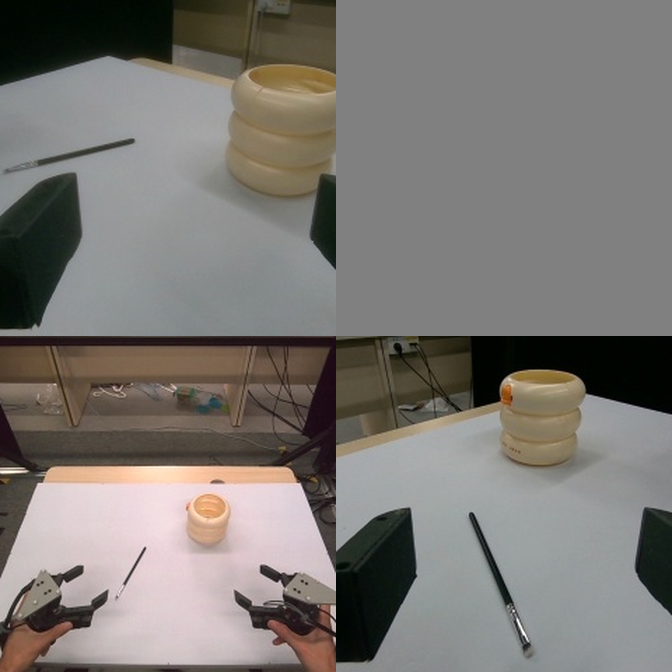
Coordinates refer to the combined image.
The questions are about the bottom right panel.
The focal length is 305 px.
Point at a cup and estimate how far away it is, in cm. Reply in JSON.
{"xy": [542, 418], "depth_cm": 34.5}
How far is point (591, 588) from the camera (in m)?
0.226
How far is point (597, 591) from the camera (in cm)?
22.4
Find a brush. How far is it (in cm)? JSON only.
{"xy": [498, 580], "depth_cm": 22.7}
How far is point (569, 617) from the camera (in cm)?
20.5
